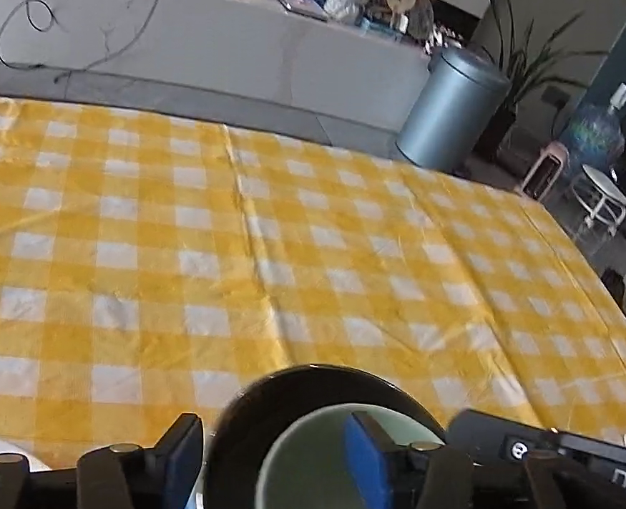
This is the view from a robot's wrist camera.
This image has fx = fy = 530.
what depth is pixel column 482, row 82 at
Use feet. Tell me briefly.
I'd say 5.1 feet.
what depth is pixel column 477, row 179 at
Use feet. Tell me briefly.
I'd say 6.1 feet.
what depth is pixel column 465, row 34 at
Use feet. Tell me briefly.
I'd say 6.4 feet.
what depth is pixel column 182, row 16 at
Use feet. Tell me briefly.
I'd say 4.6 feet.
what depth is pixel column 198, row 328 at
Use feet. Tell me briefly.
I'd say 1.2 feet.
what depth is pixel column 69, row 83 at
Use feet. Tell me briefly.
I'd say 4.4 feet.
What's the range from the camera to pixel column 223, row 307 (feet)? Tell me briefly.
Roughly 1.2 feet.
Kindly provide the distance between pixel column 182, row 16 and pixel column 69, row 83. Use feet. Tell me briefly.
Around 1.2 feet, point to point.
